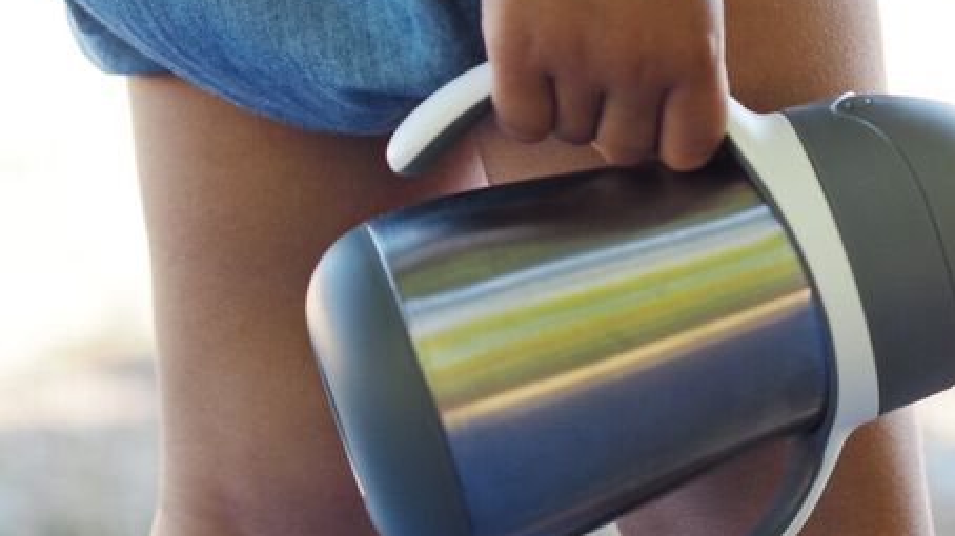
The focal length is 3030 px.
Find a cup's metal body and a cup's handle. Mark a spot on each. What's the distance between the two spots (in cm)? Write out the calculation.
Cup's metal body: pixel (602, 341), depth ≈ 68.0 cm
Cup's handle: pixel (804, 448), depth ≈ 70.6 cm
Difference in the image plane ≈ 5.3 cm
Depth difference = 70.6 - 68.0 = 2.6 cm
Straight-line distance = sqrt(difference in the image plane^2 + depth difference^2) = sqrt(5.3^2 + 2.6^2) = 5.9 cm
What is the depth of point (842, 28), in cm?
72.5
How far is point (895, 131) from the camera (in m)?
0.690
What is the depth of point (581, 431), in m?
0.677
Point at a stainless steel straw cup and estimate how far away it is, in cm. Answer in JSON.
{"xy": [661, 331], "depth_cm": 68.3}
